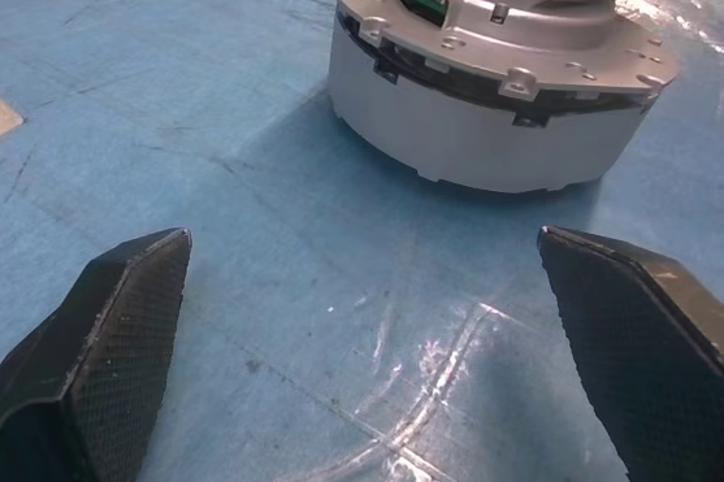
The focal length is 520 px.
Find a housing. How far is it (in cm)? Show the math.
Location: (476, 120)
Edge pixels: (333, 45), (652, 103)
Span in the image = sqrt((652 - 333)**2 + (103 - 45)**2) = 324 px
Actual span ~ 8.3 cm
Depth = focal length * actual span / span in the image = 520 * 8.3 / 324 = 13.3 cm
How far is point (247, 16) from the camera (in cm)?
22.2
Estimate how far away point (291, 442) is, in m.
0.096
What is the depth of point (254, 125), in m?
0.165
